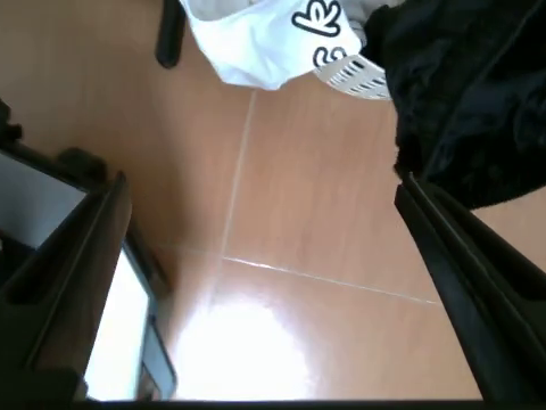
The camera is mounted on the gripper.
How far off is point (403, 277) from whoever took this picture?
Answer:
About 72.0 cm
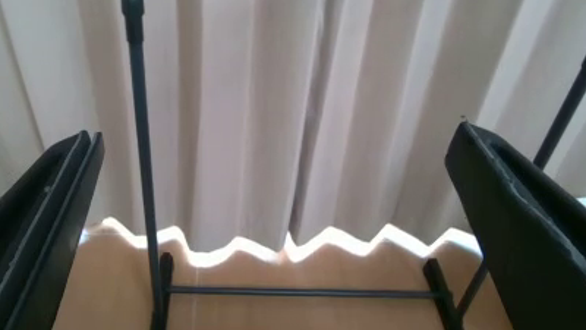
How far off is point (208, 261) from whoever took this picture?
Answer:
About 135.1 cm
